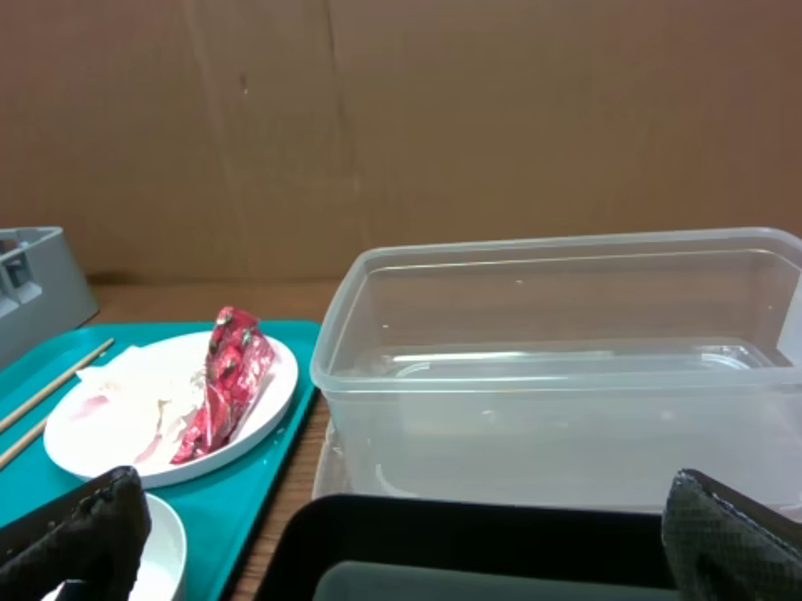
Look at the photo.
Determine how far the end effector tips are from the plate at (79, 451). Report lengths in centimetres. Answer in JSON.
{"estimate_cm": 37.5}
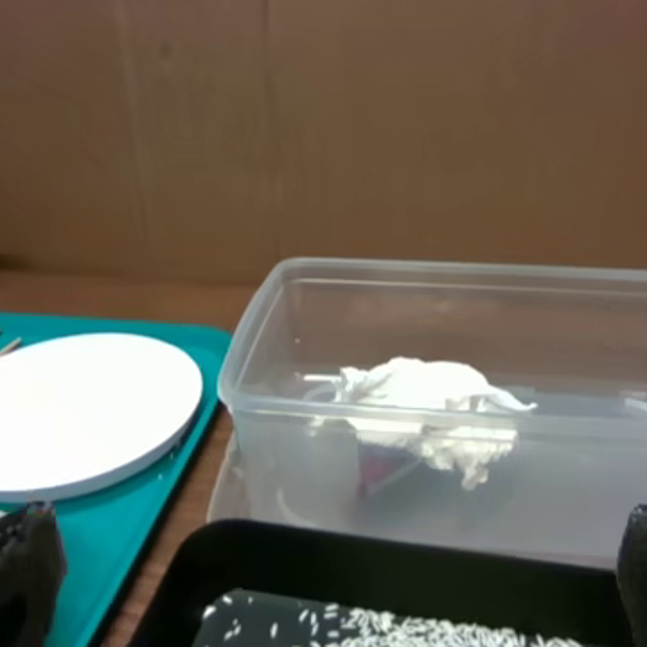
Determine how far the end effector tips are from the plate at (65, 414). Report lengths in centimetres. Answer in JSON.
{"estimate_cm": 38.3}
